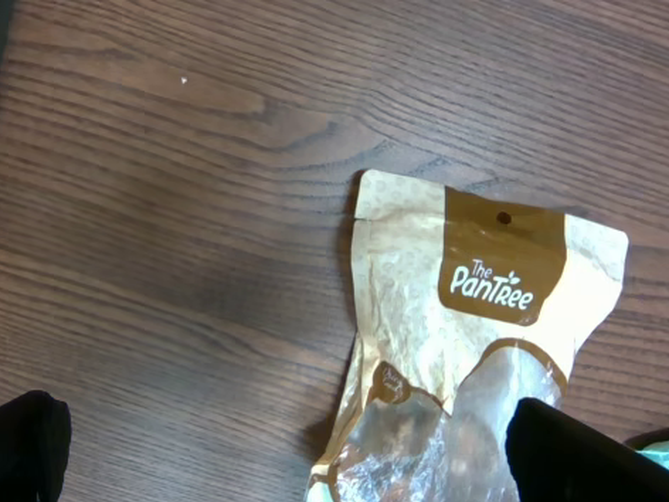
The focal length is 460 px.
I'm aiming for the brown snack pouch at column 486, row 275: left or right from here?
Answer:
Right.
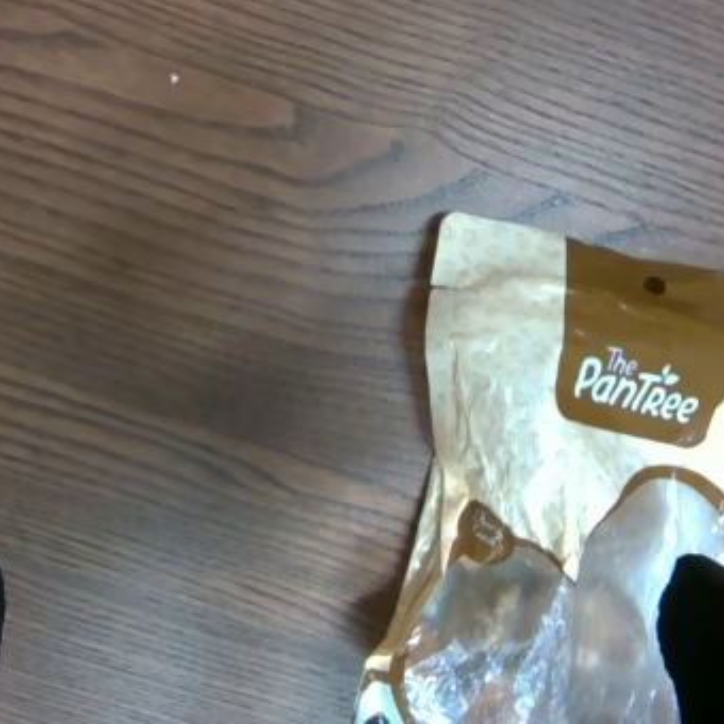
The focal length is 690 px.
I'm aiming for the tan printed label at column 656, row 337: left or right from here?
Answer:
Right.
